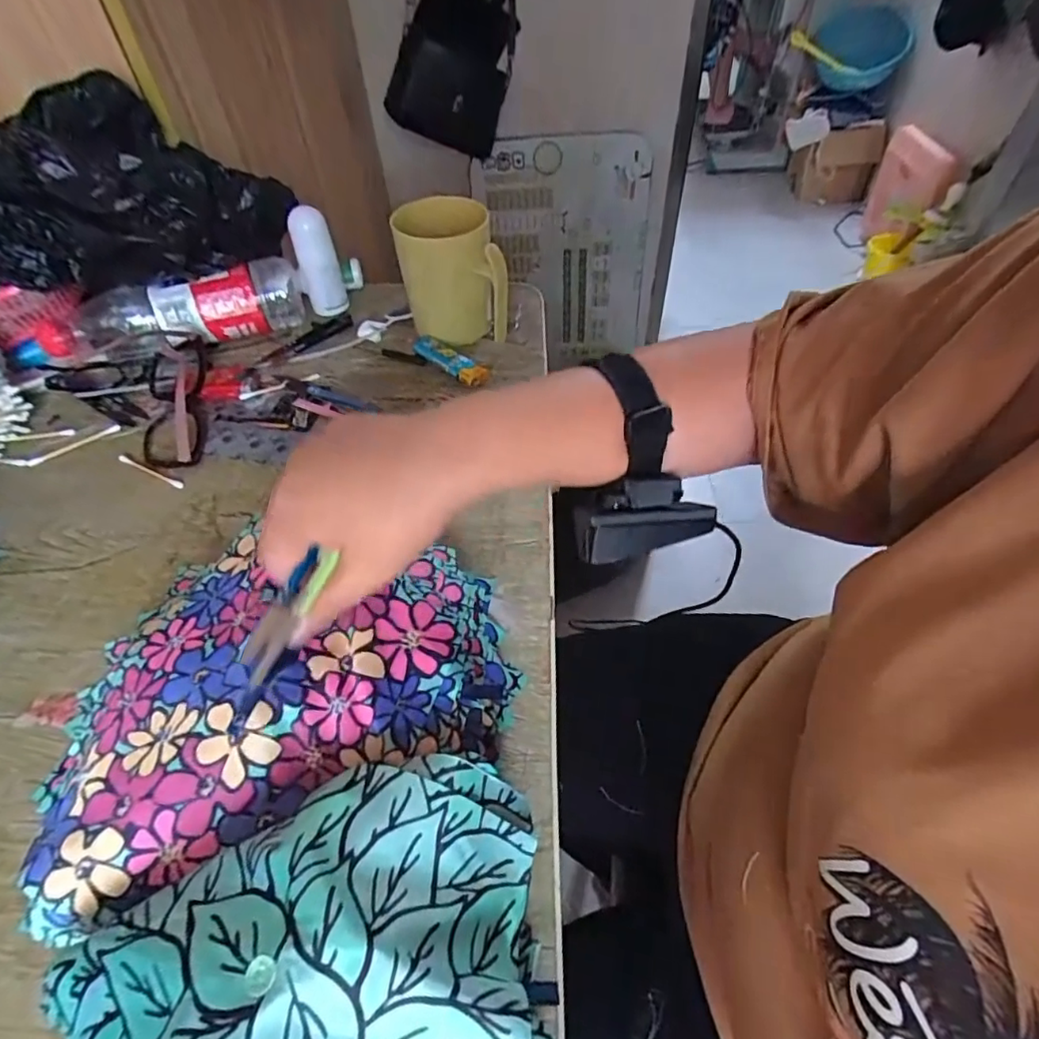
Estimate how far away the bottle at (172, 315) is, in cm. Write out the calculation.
Edges: (37, 344), (301, 291)
Physical span ~ 24.6 cm
Apparent span = sqrt((301 - 37)**2 + (344 - 291)**2) = 269 px
Focal length ~ 570 px
Depth = focal length * physical span / apparent span = 570 * 24.6 / 269 = 52.1 cm
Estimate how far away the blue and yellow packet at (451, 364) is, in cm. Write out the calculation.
Edges: (415, 341), (485, 382)
Physical span ~ 7.4 cm
Apparent span = sqrt((485 - 415)**2 + (382 - 341)**2) = 81 px
Depth = focal length * physical span / apparent span = 570 * 7.4 / 81 = 52.1 cm
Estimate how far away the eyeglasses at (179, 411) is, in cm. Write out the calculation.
Edges: (181, 341), (172, 471)
Physical span ~ 10.9 cm
Apparent span = sqrt((181 - 172)**2 + (471 - 341)**2) = 130 px
Depth = focal length * physical span / apparent span = 570 * 10.9 / 130 = 47.8 cm
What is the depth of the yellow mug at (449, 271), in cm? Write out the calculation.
Edges: (435, 195), (471, 344)
Physical span ~ 13.9 cm
Apparent span = sqrt((471 - 435)**2 + (344 - 195)**2) = 153 px
Depth = focal length * physical span / apparent span = 570 * 13.9 / 153 = 51.8 cm
